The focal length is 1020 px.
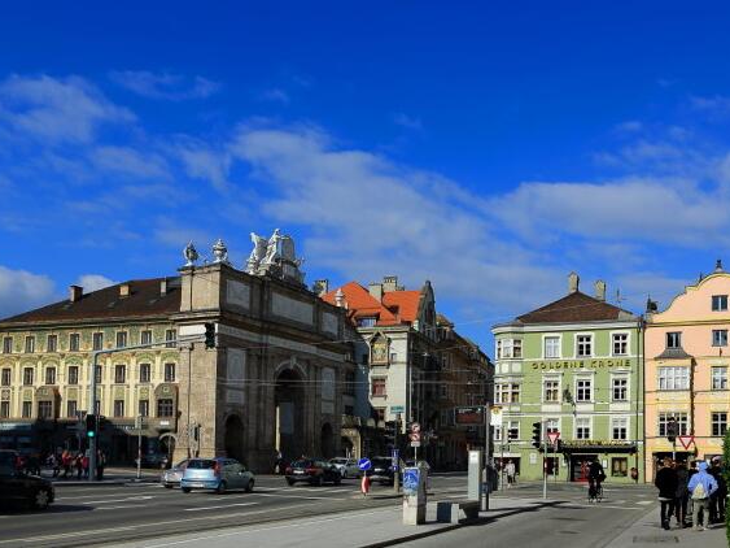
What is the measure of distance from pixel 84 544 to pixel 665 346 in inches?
2256

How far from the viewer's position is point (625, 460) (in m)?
70.3

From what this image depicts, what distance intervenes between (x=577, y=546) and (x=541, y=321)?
54247 millimetres

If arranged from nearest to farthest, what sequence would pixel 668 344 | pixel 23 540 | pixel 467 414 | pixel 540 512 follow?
1. pixel 23 540
2. pixel 540 512
3. pixel 467 414
4. pixel 668 344

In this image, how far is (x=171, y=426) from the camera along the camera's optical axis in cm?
7874

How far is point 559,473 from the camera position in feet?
239

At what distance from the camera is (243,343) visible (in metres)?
74.5

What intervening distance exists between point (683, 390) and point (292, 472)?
30.3 metres

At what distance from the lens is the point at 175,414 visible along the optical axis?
3102 inches

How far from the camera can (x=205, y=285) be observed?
237 feet

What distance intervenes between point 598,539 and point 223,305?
5143 cm

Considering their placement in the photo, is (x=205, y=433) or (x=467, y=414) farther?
(x=205, y=433)

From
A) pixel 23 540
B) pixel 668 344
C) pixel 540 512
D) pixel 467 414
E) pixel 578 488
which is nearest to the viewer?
pixel 23 540

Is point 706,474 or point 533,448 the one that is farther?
point 533,448

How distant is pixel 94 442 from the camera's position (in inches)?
1930

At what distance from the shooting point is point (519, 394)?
7431 centimetres

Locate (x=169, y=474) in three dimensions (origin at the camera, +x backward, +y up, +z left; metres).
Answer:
(-46.11, -9.10, 8.90)

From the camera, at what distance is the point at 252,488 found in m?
45.0

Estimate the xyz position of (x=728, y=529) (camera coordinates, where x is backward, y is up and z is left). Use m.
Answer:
(-14.50, -3.63, -5.17)

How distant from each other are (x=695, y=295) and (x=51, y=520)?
177ft

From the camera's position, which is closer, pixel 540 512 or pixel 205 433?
pixel 540 512

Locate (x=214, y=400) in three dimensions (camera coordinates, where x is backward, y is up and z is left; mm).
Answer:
(-71072, -8853, 10532)

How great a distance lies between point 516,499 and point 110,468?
142ft
